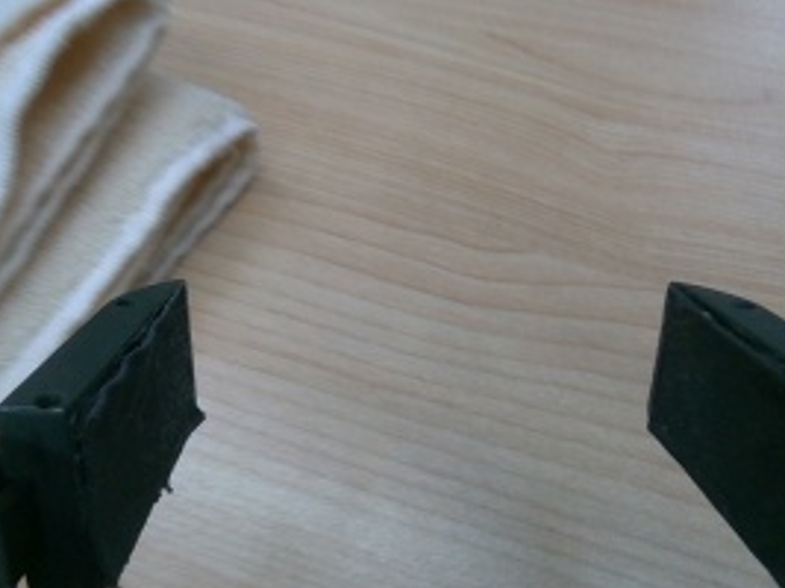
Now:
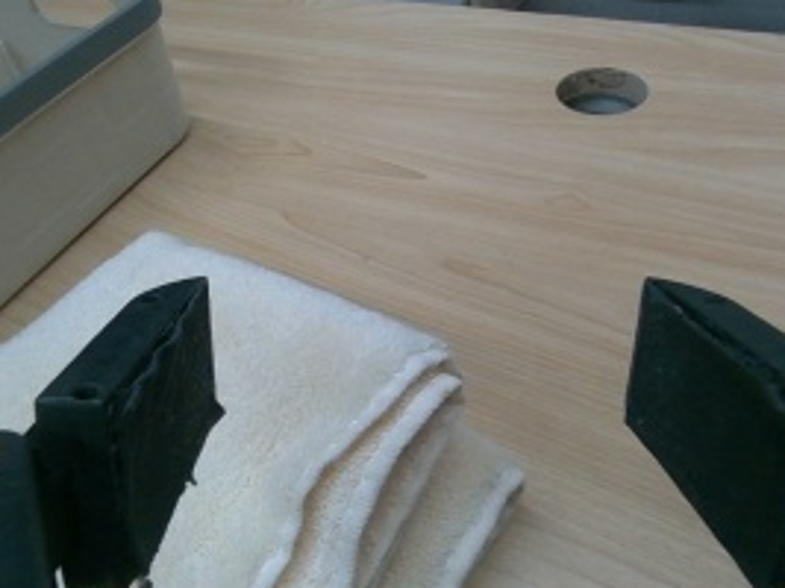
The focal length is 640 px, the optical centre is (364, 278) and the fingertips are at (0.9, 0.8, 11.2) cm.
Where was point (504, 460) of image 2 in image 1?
[230, 109]
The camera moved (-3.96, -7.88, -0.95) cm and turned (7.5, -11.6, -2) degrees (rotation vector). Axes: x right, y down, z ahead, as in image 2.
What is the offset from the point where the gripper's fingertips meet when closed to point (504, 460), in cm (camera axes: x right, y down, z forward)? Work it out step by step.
Match in image 1: (230, 109)
Lens distortion: small
Without the rotation = (230, 109) rotated by (-7.5, 11.6, 2) degrees = (368, 197)
Disparity in y = 197 - 460 = -263 px
Pixels from centre = 197 - 278 = -81 px
Depth = (focal length * move down - pixels from centre * move ahead) / disparity = (640 * (-7.88) - (-81) * (-0.95)) / (-263) = (-5043.2 - 76.95) / (-263) = -5120.15 / (-263) = 19.5 cm
Right of the camera = (x - centre x) * depth / focal length = (504 - 364) * 19.5 / 640 = 4.3 cm
Down from the camera = (y - centre y) * depth / focal length = (460 - 278) * 19.5 / 640 = 5.5 cm
From the fingertips = (right, down, depth) - fingertips = (4.3, 5.5, 19.5) - (0.9, 0.8, 11.2) = (3.4, 4.7, 8.3) cm
Would the fingertips close on that exact spot? no
